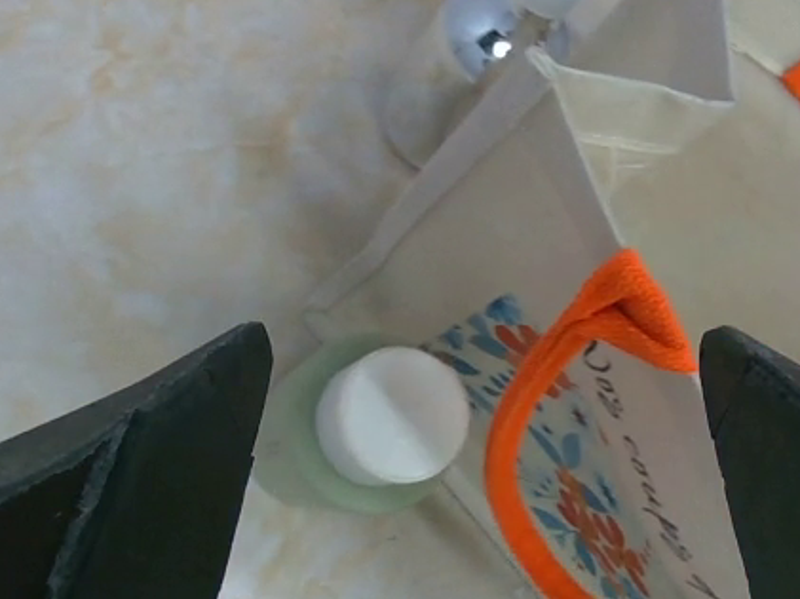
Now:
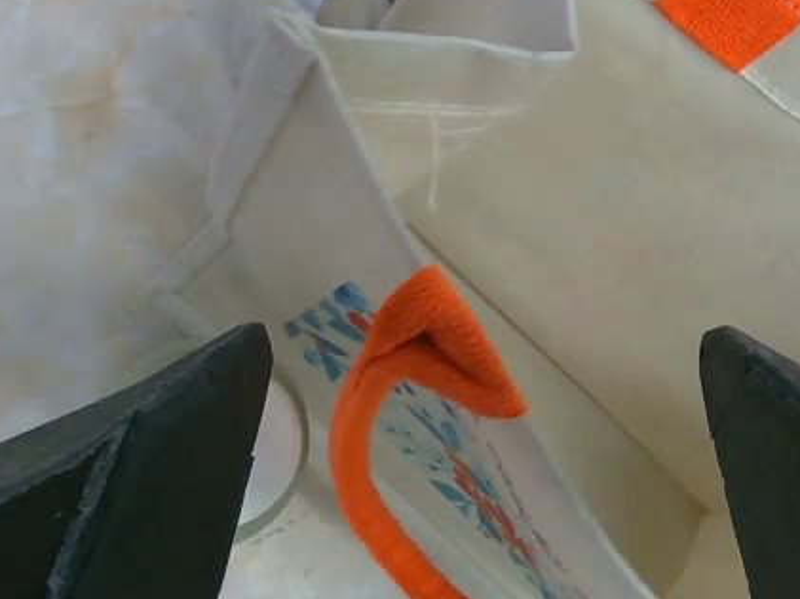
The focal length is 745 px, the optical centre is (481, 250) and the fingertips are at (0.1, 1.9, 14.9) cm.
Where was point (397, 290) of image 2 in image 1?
[604, 264]
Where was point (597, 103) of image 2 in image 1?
[720, 164]
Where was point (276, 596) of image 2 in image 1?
out of view
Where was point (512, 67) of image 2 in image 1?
[687, 110]
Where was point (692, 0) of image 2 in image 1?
out of view
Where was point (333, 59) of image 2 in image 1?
[563, 90]
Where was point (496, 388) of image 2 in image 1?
[678, 347]
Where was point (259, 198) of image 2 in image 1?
[443, 216]
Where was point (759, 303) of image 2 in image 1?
out of view
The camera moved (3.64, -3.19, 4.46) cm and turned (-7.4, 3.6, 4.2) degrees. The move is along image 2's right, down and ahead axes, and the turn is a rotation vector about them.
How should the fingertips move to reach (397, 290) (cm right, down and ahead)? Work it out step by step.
In image 1: (604, 264)
Lens distortion: small
Corrected for the turn = (604, 264) rotated by (7.4, -3.6, -4.2) degrees = (554, 160)
Disparity in x = 554 − 397 = 157 px
Pixels from centre = 554 − 481 = 73 px
Depth = (focal length × move right − pixels from centre × move ahead) ÷ disparity = (745 × 3.64 − 73 × 4.46) ÷ 157 = (2711.8 − 325.58) ÷ 157 = 2386.22 ÷ 157 = 15.2 cm
Right of the camera = (x − centre x) × depth ÷ focal length = (397 − 481) × 15.2 ÷ 745 = -1.7 cm
Down from the camera = (y − centre y) × depth ÷ focal length = (290 − 250) × 15.2 ÷ 745 = 0.8 cm
Offset = (right, down, depth) − fingertips = (-1.7, 0.8, 15.2) − (0.1, 1.9, 14.9) = (-1.8, -1.1, 0.3) cm
Would closing now pinch that exact spot? maybe
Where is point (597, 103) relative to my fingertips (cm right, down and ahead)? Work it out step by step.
In image 1: (720, 164)
Lens distortion: small
Corrected for the turn = (720, 164) rotated by (7.4, -3.6, -4.2) degrees = (664, 51)
Disparity in x = 664 − 597 = 67 px
Pixels from centre = 664 − 481 = 183 px
Depth = (focal length × move right − pixels from centre × move ahead) ÷ disparity = (745 × 3.64 − 183 × 4.46) ÷ 67 = (2711.8 − 816.18) ÷ 67 = 1895.62 ÷ 67 = 28.3 cm
Right of the camera = (x − centre x) × depth ÷ focal length = (597 − 481) × 28.3 ÷ 745 = 4.4 cm
Down from the camera = (y − centre y) × depth ÷ focal length = (103 − 250) × 28.3 ÷ 745 = -5.6 cm
Offset = (right, down, depth) − fingertips = (4.4, -5.6, 28.3) − (0.1, 1.9, 14.9) = (4.3, -7.5, 13.4) cm
Would closing now pinch that exact spot? no
